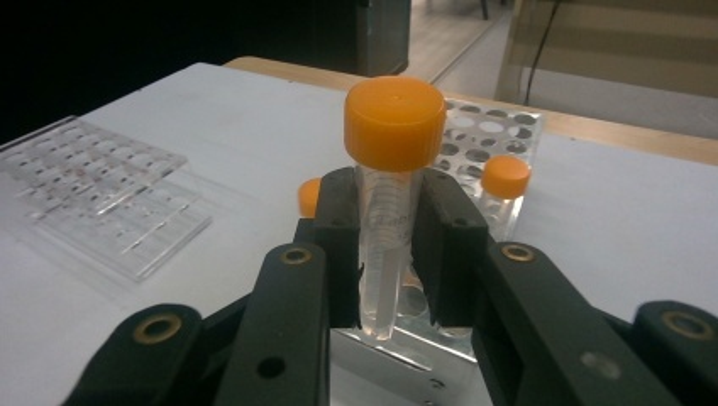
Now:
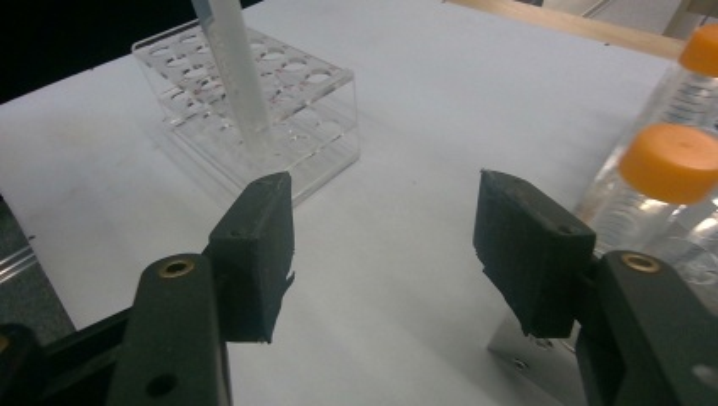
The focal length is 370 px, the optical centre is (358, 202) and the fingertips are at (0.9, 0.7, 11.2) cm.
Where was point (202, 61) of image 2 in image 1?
[55, 161]
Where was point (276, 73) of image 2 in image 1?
[123, 164]
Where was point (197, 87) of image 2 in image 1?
[50, 184]
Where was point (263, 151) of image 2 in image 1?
[120, 228]
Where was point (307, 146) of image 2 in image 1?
[160, 218]
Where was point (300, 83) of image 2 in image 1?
[142, 170]
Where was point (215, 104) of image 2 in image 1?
[69, 196]
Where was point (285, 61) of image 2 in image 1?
[131, 153]
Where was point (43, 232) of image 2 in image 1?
out of view
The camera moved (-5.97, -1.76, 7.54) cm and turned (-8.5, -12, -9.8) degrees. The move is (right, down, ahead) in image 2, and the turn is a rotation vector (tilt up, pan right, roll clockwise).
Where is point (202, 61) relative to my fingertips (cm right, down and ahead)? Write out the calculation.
Match in image 1: (55, 161)
Lens distortion: small, but the point shifts too little to triangulate reliably
Depth ≈ 25.8 cm
Right of the camera = (x - centre x) × depth / focal length = (202 - 358) × 25.8 / 370 = -10.9 cm
Down from the camera = (y - centre y) × depth / focal length = (61 - 202) × 25.8 / 370 = -9.8 cm
From the fingertips = (right, down, depth) - fingertips = (-10.9, -9.8, 25.8) - (0.9, 0.7, 11.2) = (-11.8, -10.5, 14.6) cm
Between the fingers? no
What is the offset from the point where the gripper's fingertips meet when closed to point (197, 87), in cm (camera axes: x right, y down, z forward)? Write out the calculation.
Match in image 1: (50, 184)
Lens distortion: small, but the point shifts too little to triangulate reliably
Depth ≈ 23.7 cm
Right of the camera ≈ -10.4 cm
Down from the camera ≈ -7.5 cm
From the fingertips = (right, down, depth) - fingertips = (-10.4, -7.5, 23.7) - (0.9, 0.7, 11.2) = (-11.3, -8.2, 12.5) cm
Between the fingers? no
